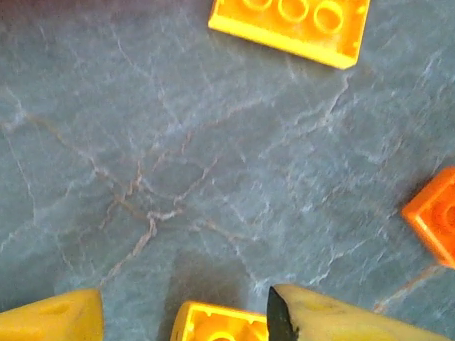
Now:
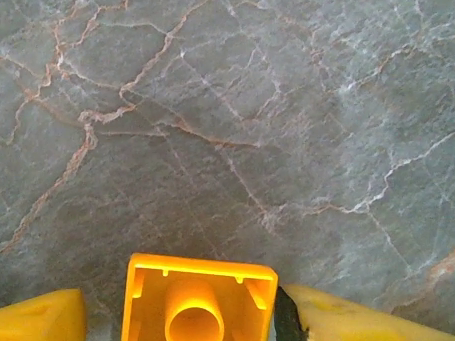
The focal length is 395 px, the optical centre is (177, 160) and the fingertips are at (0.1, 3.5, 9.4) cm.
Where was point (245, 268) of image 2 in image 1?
[252, 315]
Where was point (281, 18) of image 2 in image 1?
[271, 165]
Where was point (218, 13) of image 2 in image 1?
[235, 159]
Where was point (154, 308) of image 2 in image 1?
[195, 338]
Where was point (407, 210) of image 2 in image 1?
[341, 285]
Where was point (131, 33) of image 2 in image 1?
[184, 167]
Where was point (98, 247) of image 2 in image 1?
[150, 300]
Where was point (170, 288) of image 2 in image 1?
[208, 325]
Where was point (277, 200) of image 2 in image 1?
[264, 274]
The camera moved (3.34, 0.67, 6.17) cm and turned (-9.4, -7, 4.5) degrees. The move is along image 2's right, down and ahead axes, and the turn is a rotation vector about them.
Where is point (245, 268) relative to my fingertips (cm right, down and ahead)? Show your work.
Same point in image 1: (252, 315)
Lens distortion: small
Without the rotation = (252, 315) rotated by (9.4, 7, -4.5) degrees = (308, 240)
Shift in x = 308 - 245 = 63 px
Pixels from centre = 308 - 177 = 131 px
Depth = (focal length * move right - pixels from centre * move ahead) / shift = (395 * 3.34 - 131 * 6.17) / 63 = (1319.3 - 808.27) / 63 = 511.03 / 63 = 8.1 cm
Right of the camera = (x - centre x) * depth / focal length = (245 - 177) * 8.1 / 395 = 1.4 cm
Down from the camera = (y - centre y) * depth / focal length = (268 - 160) * 8.1 / 395 = 2.2 cm
From the fingertips = (right, down, depth) - fingertips = (1.4, 2.2, 8.1) - (0.1, 3.5, 9.4) = (1.3, -1.3, -1.3) cm
Between the fingers? maybe
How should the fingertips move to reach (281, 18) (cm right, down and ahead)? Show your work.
Same point in image 1: (271, 165)
Lens distortion: small
Without the rotation = (271, 165) rotated by (9.4, 7, -4.5) degrees = (323, 89)
Shift in y = 89 - 18 = 71 px
Pixels from centre = 89 - 160 = -71 px
Depth = (focal length * move down - pixels from centre * move ahead) / shift = (395 * 0.67 - (-71) * 6.17) / 71 = (264.65 - (-438.07)) / 71 = 702.72 / 71 = 9.9 cm
Right of the camera = (x - centre x) * depth / focal length = (281 - 177) * 9.9 / 395 = 2.6 cm
Down from the camera = (y - centre y) * depth / focal length = (18 - 160) * 9.9 / 395 = -3.6 cm
From the fingertips = (right, down, depth) - fingertips = (2.6, -3.6, 9.9) - (0.1, 3.5, 9.4) = (2.5, -7.1, 0.5) cm
Between the fingers? no
